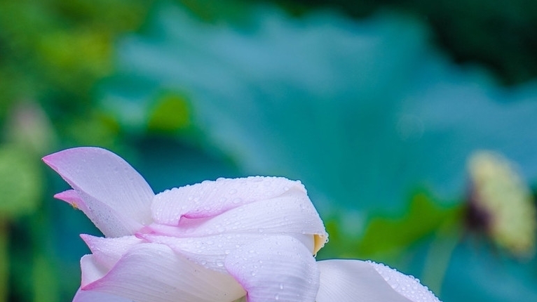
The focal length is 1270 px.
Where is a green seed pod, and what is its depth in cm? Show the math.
Pixel: (502, 204)
Edges: (478, 151), (526, 256)
Apparent span = √((526 − 478)² + (256 − 151)²) = 115 px
Physical span ≈ 8.8 cm
Depth = focal length × physical span / apparent span = 1270 × 8.8 / 115 = 97.2 cm
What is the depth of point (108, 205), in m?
0.565
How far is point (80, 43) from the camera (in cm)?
179.9
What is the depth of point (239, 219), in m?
0.559
